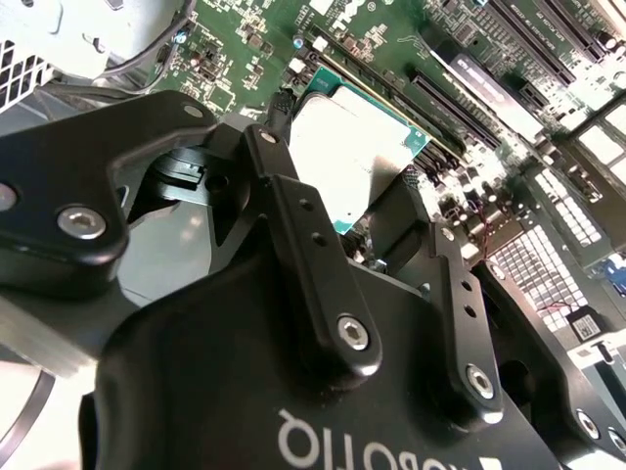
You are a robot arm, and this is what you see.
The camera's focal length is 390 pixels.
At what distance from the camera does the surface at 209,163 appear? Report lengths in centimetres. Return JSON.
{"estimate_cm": 11.3}
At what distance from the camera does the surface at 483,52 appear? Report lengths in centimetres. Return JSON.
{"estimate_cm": 26.1}
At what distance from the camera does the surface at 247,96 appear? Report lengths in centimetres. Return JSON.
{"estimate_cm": 29.0}
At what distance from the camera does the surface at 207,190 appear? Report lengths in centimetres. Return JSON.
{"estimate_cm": 11.9}
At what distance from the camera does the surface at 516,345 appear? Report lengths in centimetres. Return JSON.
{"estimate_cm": 11.8}
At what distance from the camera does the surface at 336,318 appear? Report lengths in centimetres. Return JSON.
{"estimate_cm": 7.0}
